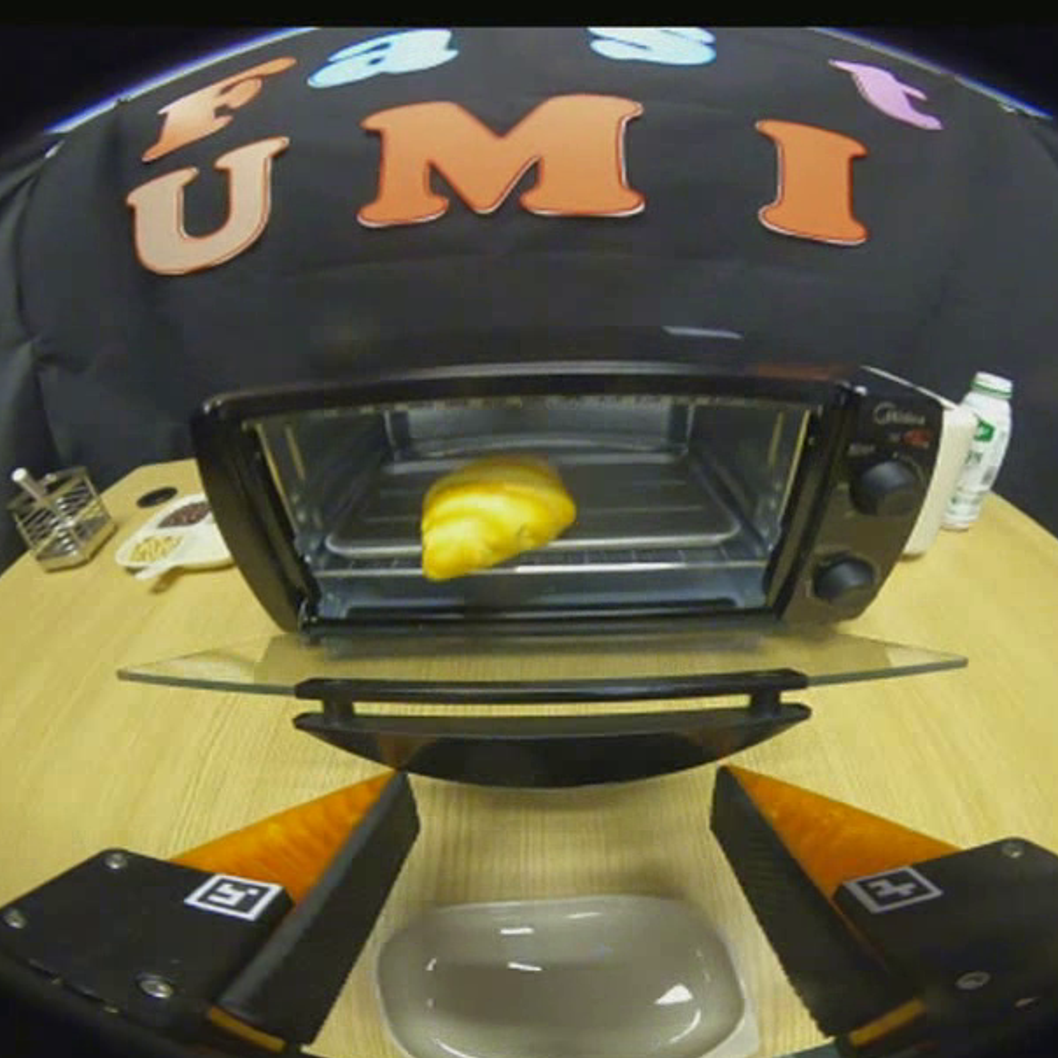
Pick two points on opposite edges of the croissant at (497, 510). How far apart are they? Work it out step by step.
Actual span ≈ 8.0 cm
Edges: (421, 536), (564, 488)
Apparent span = √((564 - 421)² + (536 - 488)²) = 151 px
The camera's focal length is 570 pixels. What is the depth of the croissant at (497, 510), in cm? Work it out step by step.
Depth = focal length · actual span / apparent span = 570 · 8.0 / 151 = 30.2 cm
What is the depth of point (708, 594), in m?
0.334
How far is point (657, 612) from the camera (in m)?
0.331
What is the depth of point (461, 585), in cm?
32.3
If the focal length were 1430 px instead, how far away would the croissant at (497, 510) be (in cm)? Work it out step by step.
Depth = focal length · actual span / apparent span = 1430 · 8.0 / 151 = 75.8 cm
